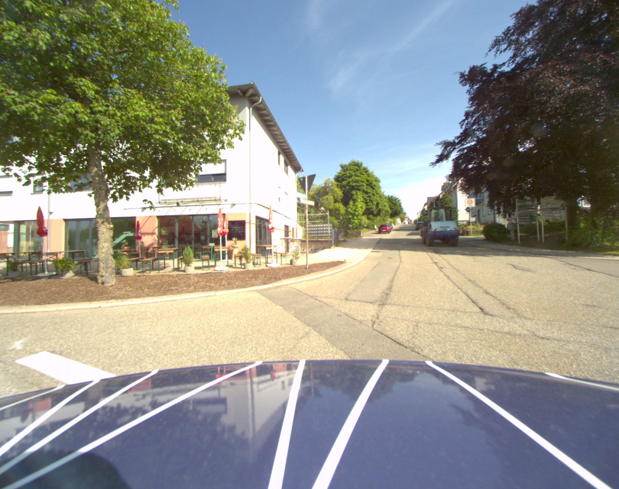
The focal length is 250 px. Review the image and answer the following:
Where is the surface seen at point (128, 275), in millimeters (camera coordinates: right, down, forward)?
(-5780, 981, 7656)

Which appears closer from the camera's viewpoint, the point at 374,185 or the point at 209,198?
the point at 209,198

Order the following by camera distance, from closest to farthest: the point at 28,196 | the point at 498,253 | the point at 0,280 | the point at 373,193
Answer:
1. the point at 0,280
2. the point at 498,253
3. the point at 28,196
4. the point at 373,193

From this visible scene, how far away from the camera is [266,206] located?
1581cm

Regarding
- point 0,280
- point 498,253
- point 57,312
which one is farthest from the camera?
point 498,253

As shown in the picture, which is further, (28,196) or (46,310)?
(28,196)

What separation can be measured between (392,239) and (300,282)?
54.7 feet

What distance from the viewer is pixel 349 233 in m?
29.2

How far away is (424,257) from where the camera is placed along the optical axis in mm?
11597

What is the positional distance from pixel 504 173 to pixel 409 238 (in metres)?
9.67

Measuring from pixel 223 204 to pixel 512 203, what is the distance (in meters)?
19.6

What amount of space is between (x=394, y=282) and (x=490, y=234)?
15325 mm

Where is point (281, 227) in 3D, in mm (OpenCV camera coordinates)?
(-2302, -1413, 19447)

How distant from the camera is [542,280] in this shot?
6.91 meters

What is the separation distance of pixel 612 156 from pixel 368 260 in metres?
11.7

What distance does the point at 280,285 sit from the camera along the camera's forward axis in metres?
7.57

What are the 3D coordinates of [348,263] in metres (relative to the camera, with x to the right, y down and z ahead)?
(1.55, 0.75, 10.08)

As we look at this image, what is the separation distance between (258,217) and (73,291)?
8945 millimetres

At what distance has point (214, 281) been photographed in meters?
7.64

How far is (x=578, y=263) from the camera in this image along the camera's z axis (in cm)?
913

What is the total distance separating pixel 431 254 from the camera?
12.5 m

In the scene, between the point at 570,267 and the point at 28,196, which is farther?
the point at 28,196

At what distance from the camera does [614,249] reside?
11762 millimetres
